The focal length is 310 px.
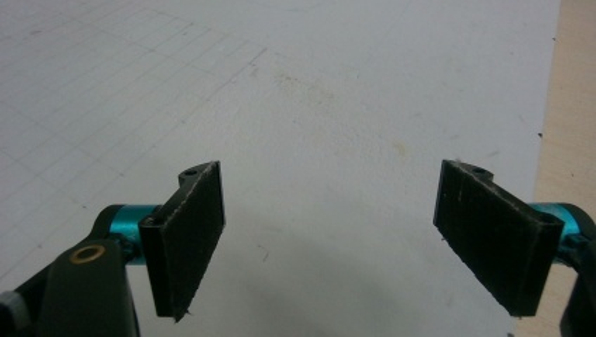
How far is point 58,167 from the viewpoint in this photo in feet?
0.560

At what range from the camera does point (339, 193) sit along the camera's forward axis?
0.527ft

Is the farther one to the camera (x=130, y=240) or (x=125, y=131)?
(x=125, y=131)

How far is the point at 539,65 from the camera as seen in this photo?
0.758 ft

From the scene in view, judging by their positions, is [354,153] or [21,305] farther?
[354,153]

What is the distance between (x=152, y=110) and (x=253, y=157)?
0.265ft

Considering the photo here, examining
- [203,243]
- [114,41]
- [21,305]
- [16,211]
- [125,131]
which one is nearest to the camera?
[21,305]

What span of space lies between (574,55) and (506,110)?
14.4 centimetres

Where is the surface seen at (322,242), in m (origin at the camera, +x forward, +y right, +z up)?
(0.144, 0.012, -0.035)

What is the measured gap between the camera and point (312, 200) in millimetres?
158

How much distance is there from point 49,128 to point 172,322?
151mm

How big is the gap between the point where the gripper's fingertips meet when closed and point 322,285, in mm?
49

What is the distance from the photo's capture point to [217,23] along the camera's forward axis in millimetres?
267

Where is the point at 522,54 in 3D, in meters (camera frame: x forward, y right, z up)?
(0.239, 0.177, 0.090)

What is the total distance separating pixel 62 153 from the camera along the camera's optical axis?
177 millimetres

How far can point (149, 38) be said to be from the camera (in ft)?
0.829

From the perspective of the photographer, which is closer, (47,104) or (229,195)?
(229,195)

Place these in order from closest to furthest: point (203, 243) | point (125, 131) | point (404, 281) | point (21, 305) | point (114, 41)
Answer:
point (21, 305), point (203, 243), point (404, 281), point (125, 131), point (114, 41)

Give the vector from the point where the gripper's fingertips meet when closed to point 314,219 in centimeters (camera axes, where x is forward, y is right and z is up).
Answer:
(3.9, -0.1, -1.9)

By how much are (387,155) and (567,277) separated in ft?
0.316

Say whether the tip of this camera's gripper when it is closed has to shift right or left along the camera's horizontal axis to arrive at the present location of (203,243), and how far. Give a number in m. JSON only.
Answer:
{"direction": "left", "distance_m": 0.035}

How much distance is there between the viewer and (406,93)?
0.210 meters

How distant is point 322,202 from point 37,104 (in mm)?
201

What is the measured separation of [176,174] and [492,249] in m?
0.148

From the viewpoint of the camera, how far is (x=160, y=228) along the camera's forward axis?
0.065m

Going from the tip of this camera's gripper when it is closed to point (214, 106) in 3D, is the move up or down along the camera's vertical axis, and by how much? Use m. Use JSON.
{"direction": "up", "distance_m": 0.048}

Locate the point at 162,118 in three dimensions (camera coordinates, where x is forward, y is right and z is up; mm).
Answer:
(194, -86, 32)
